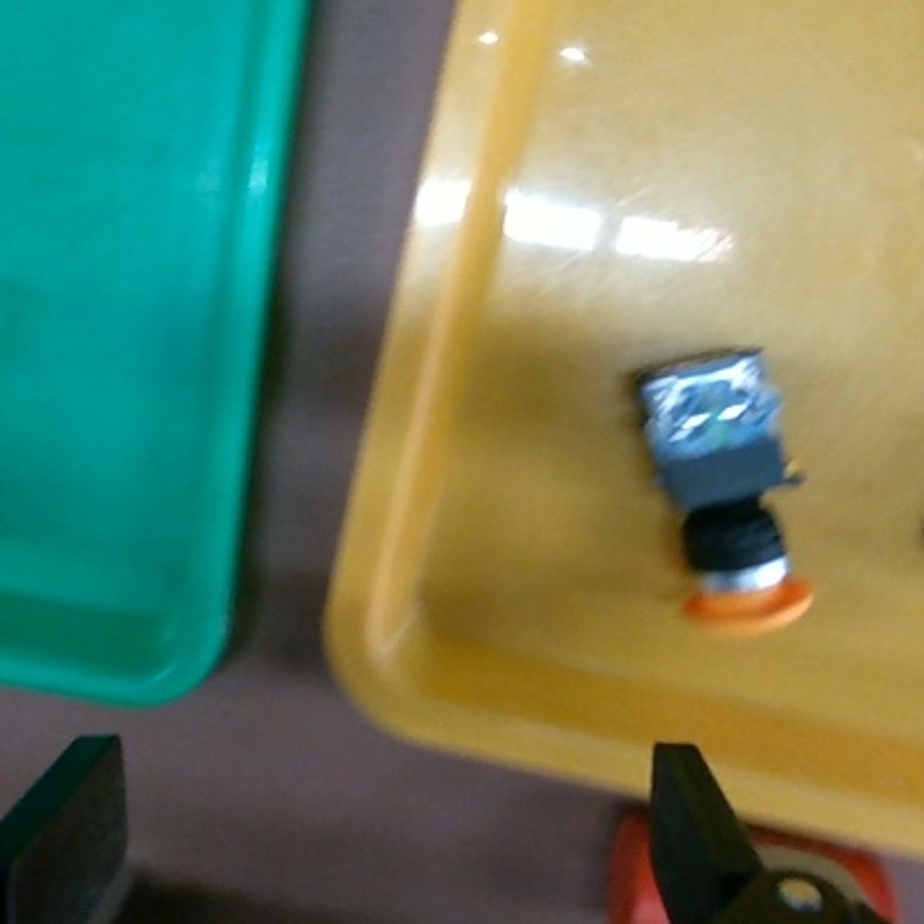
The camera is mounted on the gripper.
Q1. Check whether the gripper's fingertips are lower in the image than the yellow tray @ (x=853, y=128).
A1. Yes.

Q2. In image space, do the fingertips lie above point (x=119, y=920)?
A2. Yes.

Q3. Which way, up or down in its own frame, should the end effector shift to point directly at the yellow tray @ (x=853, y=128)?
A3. Up.

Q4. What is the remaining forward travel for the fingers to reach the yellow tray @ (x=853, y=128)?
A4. 110mm.

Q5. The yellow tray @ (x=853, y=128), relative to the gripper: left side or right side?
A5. Right.

